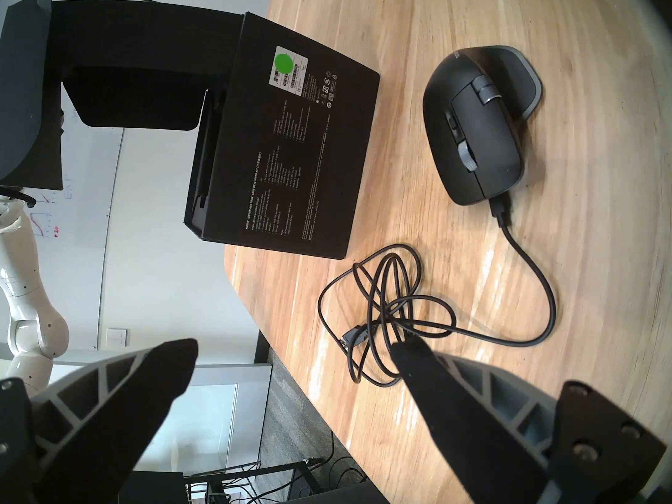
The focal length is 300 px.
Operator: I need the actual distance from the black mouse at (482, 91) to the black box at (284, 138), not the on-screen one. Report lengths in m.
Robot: 0.169m
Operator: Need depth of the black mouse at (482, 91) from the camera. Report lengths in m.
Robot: 0.155m
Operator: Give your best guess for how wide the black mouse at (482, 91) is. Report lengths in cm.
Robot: 6.5cm
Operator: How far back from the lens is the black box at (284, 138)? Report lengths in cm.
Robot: 27.6cm
